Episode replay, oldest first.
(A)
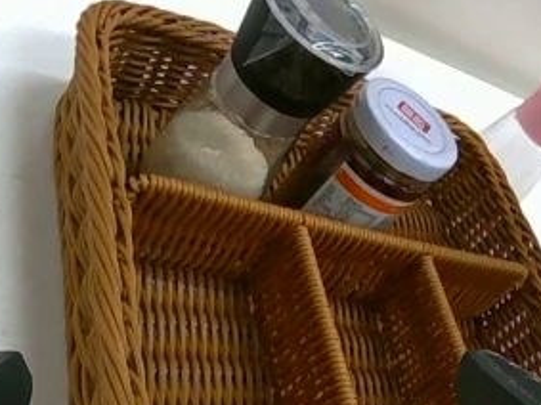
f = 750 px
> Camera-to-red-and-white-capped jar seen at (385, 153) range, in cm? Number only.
37.2
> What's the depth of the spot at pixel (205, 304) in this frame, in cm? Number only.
36.7
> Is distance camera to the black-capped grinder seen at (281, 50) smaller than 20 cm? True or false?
False.
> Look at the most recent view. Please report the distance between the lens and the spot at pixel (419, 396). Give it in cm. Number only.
38.6
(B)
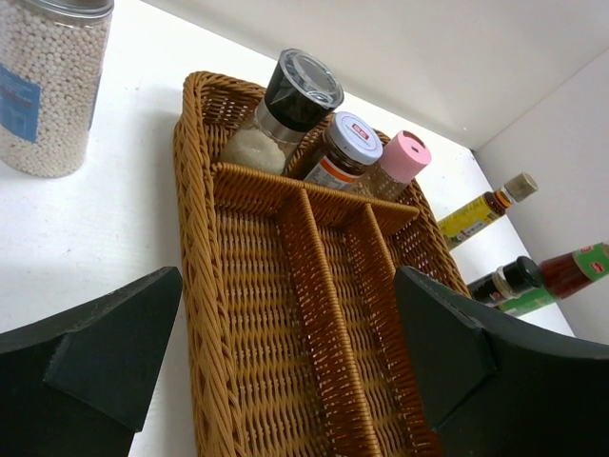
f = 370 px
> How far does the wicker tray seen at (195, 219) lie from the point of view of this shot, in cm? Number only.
26.3
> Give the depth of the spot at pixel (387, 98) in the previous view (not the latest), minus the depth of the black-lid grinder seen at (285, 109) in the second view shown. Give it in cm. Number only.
9.4
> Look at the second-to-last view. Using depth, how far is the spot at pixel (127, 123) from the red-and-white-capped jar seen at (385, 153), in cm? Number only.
14.4
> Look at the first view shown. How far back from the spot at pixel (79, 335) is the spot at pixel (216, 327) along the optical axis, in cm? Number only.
5.9
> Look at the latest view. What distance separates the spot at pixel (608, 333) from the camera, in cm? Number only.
65.0
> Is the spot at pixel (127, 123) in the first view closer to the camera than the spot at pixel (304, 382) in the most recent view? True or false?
False.
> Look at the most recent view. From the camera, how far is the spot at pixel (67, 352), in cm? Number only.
7.9
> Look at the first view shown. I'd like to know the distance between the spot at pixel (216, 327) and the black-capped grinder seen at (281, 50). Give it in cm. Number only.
13.6
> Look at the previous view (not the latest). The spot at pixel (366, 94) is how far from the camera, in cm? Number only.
38.1
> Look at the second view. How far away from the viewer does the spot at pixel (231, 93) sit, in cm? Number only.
37.6
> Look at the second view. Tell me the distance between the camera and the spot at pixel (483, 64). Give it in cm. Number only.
69.1
